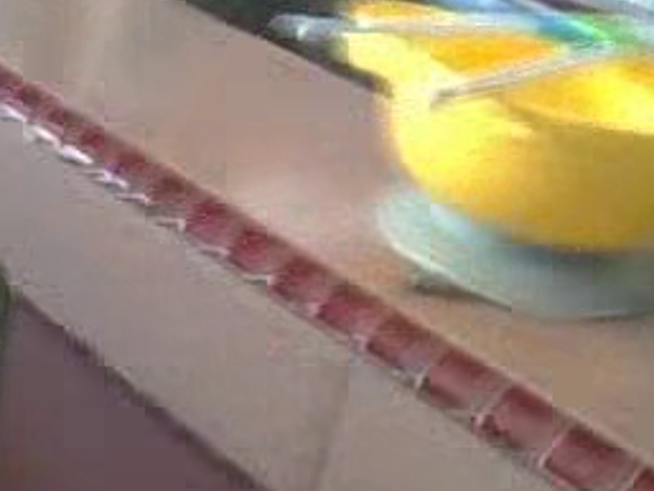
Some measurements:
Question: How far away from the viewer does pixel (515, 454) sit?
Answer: 263 mm

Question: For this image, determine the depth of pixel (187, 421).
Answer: 344 mm

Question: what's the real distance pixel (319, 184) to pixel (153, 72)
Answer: 108 mm

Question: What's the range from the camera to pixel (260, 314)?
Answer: 308 mm

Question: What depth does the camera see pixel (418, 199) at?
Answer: 329 mm

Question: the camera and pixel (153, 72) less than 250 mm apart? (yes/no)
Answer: No

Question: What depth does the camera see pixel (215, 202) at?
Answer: 333 mm

